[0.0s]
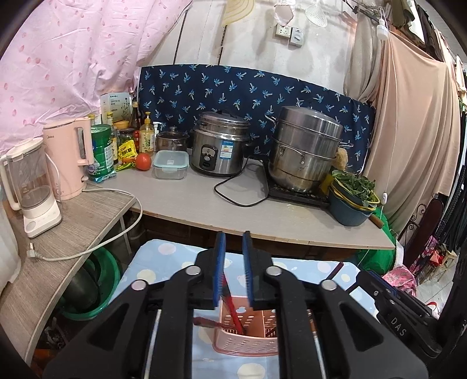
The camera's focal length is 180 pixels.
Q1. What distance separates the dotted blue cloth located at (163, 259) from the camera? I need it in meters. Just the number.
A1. 0.410

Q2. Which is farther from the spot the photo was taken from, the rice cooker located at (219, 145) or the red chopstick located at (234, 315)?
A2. rice cooker

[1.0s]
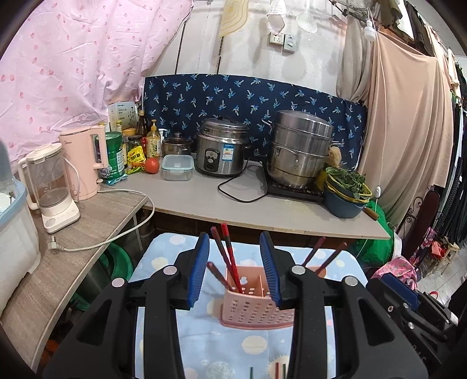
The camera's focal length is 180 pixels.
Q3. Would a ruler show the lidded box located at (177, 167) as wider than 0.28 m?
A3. no

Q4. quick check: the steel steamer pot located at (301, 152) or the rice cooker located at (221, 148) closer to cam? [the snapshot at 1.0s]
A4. steel steamer pot

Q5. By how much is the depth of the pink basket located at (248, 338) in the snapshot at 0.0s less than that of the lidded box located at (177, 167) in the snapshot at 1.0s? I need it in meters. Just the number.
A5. 0.579

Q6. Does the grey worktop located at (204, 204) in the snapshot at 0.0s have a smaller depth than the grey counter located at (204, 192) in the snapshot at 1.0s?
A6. yes

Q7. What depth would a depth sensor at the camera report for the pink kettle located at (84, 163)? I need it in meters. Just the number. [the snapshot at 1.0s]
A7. 0.445

